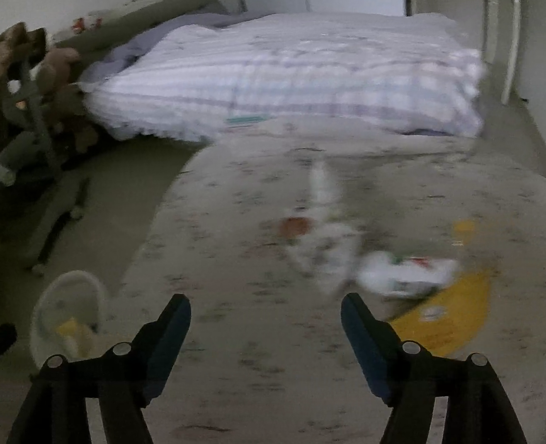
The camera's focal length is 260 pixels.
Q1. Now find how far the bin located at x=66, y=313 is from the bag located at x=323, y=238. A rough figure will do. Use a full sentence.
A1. The distance of the bag located at x=323, y=238 from the bin located at x=66, y=313 is about 0.45 meters.

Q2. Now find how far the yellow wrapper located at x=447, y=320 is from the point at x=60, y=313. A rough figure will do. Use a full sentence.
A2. The distance of the point at x=60, y=313 from the yellow wrapper located at x=447, y=320 is about 0.54 meters.

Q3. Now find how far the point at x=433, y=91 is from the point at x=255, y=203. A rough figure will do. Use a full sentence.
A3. The distance of the point at x=255, y=203 from the point at x=433, y=91 is about 0.27 meters.

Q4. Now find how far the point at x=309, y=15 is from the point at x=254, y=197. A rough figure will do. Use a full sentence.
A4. The distance of the point at x=254, y=197 from the point at x=309, y=15 is about 1.32 meters.

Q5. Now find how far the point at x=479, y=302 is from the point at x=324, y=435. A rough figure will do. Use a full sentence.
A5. The distance of the point at x=324, y=435 from the point at x=479, y=302 is about 0.17 meters.

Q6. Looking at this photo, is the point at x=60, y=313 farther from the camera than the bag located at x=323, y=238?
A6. Yes.

